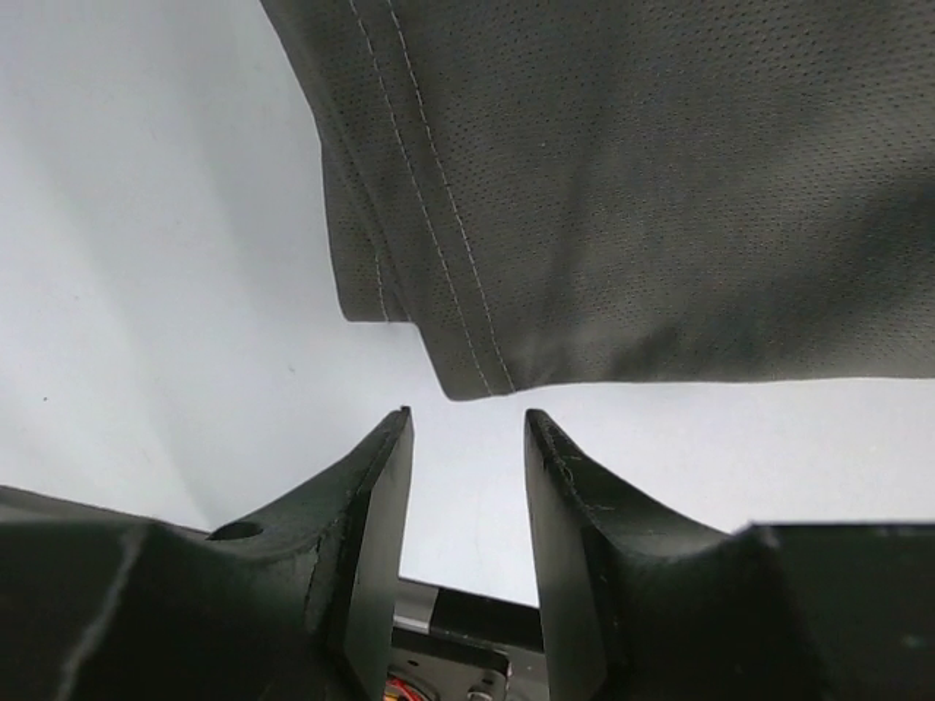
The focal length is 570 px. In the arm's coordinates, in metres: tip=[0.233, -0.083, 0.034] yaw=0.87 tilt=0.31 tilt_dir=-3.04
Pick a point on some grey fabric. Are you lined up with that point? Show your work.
Grey fabric: pixel (599, 190)
Going straight down, the gripper lands at: (478, 383)
Error right in the image ≈ 0.026 m
Error up in the image ≈ 0.058 m
Image right, in the arm's axes = (cos(yaw), sin(yaw)) = (cos(0.87), sin(0.87)) = (0.645, 0.764)
Image up, in the arm's axes = (-sin(yaw), cos(yaw)) = (-0.764, 0.645)
Move = error right × image right + error up × image up = 0.026 × (0.645, 0.764) + 0.058 × (-0.764, 0.645) = (-0.028, 0.057) m
New position = tip + move = (0.233, -0.083) + (-0.028, 0.057) = (0.205, -0.026) m
Distance to move = √((-0.028)² + 0.057²) = 0.064 m
Lined up (within 0.02 m)? 0.064 ≥ 0.02, so no
